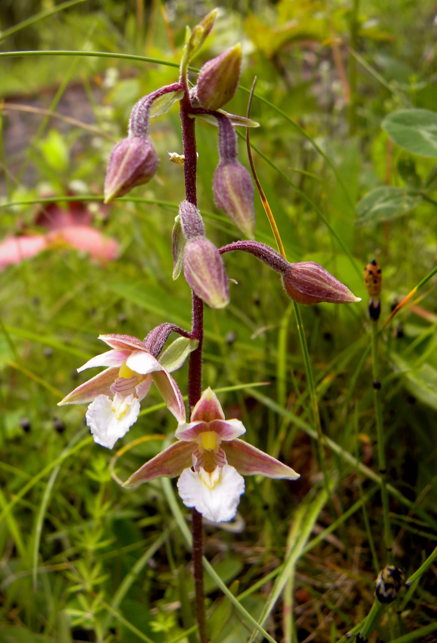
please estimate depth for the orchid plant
around 6.0 in
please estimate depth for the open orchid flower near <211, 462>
around 6.6 in
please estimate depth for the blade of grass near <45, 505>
around 8.3 in
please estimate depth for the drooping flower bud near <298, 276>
around 6.5 in
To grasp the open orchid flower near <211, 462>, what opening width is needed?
around 1.4 in
